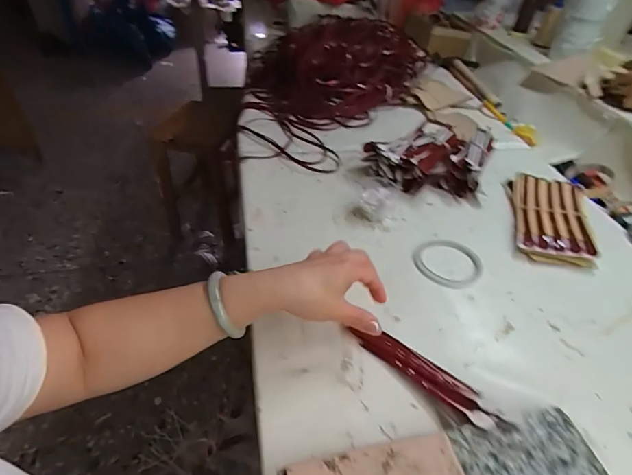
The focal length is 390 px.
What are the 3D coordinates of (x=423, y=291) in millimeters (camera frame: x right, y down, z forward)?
(142, 71, 507)

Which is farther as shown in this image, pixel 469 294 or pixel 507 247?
pixel 507 247

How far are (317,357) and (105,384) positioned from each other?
0.21 m

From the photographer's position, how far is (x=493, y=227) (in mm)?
608

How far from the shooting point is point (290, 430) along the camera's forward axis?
0.37m

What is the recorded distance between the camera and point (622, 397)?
0.42m

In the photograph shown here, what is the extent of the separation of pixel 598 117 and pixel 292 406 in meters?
0.86

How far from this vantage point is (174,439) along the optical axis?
3.349 ft

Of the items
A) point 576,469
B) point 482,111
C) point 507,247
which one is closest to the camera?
point 576,469

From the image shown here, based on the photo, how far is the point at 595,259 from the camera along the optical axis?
54.1cm

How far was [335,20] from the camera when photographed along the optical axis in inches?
38.71

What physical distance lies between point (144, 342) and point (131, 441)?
870mm

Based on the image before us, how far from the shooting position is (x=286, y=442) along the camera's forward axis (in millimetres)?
365

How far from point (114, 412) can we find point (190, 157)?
2.772 ft

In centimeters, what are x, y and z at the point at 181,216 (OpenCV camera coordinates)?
(-57.0, -8.9, 163.7)

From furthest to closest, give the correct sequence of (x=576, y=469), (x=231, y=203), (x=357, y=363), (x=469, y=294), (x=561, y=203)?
(x=231, y=203) → (x=561, y=203) → (x=469, y=294) → (x=357, y=363) → (x=576, y=469)

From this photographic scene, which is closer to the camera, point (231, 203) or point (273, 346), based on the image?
point (273, 346)

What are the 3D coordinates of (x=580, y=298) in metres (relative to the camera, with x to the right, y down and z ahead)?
(0.353, 0.081, 0.515)

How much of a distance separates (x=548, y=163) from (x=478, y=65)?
0.53 meters

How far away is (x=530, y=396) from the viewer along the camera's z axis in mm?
413

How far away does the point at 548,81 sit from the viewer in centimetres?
92.6

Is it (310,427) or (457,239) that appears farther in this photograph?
(457,239)

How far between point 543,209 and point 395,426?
443 millimetres
